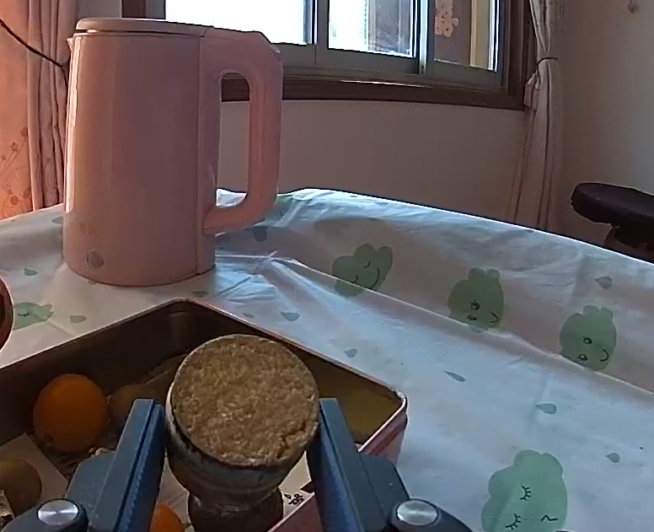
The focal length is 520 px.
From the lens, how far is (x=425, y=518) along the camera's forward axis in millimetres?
77

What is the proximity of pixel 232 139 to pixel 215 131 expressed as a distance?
902mm

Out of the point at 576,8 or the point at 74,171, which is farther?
the point at 576,8

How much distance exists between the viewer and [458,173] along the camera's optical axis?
1.978m

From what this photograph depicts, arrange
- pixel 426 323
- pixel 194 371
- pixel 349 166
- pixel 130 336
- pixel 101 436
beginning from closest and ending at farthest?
pixel 194 371
pixel 101 436
pixel 130 336
pixel 426 323
pixel 349 166

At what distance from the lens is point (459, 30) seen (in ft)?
6.450

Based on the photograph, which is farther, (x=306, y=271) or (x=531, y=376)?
(x=306, y=271)

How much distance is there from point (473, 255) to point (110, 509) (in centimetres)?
36.2

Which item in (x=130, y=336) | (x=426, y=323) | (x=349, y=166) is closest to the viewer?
(x=130, y=336)

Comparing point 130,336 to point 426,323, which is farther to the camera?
point 426,323

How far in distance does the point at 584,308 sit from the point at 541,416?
0.364ft

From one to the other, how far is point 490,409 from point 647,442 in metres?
0.109

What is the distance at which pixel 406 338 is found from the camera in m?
0.345

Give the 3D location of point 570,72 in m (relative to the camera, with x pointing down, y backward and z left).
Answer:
(-0.915, -2.188, -1.210)

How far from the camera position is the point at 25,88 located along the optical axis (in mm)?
807

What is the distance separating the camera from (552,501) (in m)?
0.216

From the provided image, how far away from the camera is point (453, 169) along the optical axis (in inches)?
76.88

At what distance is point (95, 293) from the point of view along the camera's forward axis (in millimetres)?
376

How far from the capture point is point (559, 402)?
29.4cm

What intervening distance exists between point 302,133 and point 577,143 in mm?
1563

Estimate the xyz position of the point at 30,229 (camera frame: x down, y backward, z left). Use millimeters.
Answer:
(-37, -437, 282)

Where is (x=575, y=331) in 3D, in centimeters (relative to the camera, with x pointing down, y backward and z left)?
(4.6, -34.8, -18.4)

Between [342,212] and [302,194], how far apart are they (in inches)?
2.26
